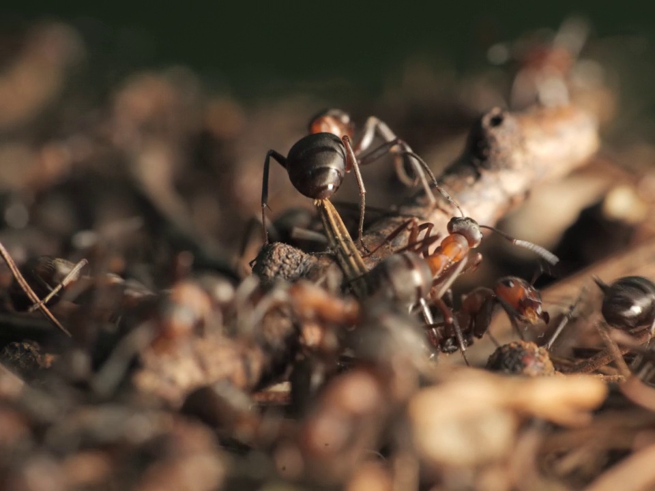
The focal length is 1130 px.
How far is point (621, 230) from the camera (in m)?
0.045
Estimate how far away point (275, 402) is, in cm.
3.1
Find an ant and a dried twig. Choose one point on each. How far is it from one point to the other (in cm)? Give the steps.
Ant: pixel (329, 172), depth ≈ 3.9 cm
Dried twig: pixel (495, 170), depth ≈ 4.0 cm
Offset in the image plane ≈ 0.6 cm
Depth offset = 4.0 - 3.9 = 0.1 cm
Total distance = √(offset in the image plane² + depth offset²) = √(0.6² + 0.1²) = 0.6 cm
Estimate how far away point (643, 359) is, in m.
0.033
